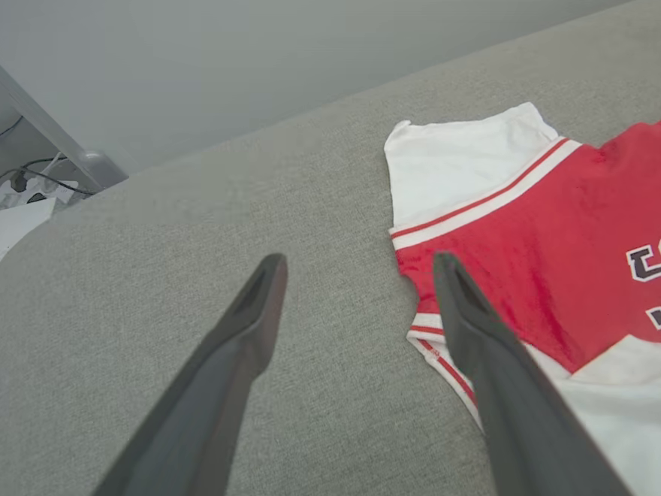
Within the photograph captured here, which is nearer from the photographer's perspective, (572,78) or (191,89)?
(572,78)

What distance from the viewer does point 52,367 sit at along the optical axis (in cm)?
27.5

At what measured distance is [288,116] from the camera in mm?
614

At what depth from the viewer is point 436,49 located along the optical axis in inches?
22.73

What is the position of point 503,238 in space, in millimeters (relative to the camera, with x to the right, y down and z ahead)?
(122, -7, 252)

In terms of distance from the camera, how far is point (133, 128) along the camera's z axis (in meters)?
0.56

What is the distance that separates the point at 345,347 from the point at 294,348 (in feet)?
0.11

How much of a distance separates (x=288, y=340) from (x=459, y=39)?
0.57 metres

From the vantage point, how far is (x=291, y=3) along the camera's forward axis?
472mm

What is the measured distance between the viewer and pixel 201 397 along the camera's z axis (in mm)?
66

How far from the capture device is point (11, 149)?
1082 millimetres

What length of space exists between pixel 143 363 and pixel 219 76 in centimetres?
42.6

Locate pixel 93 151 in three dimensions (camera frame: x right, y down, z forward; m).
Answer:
(-0.374, -0.153, 0.583)

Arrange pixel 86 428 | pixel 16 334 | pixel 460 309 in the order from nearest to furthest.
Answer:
pixel 460 309
pixel 86 428
pixel 16 334

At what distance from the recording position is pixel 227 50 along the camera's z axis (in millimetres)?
502

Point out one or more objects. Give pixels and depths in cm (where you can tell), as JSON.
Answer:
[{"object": "power strip", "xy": [33, 189], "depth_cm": 90.7}, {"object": "collar", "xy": [435, 345]}]

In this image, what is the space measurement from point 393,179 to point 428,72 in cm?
17.9

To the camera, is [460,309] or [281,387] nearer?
[460,309]
